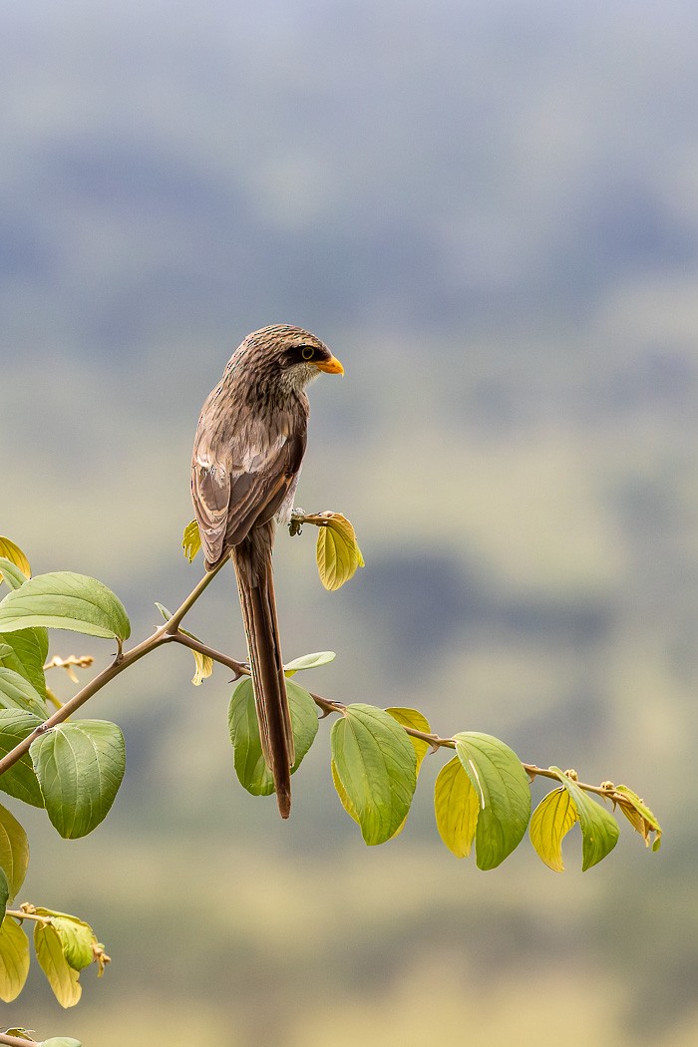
How far do you reckon the branch at x=450, y=744 is from the bird at x=258, y=500, in inches? Number only. 5.9
How far back from the lens is the branch at x=450, y=744, in inches? Number only. 26.9
From the camera, how far is the bird at x=258, y=500, in inches? Number only. 27.5
Report the depth value at the green leaf at x=374, y=770. In inches, please. Number only. 25.9
please estimate depth for the spot at pixel x=546, y=827
In inches, please. Number only. 28.3
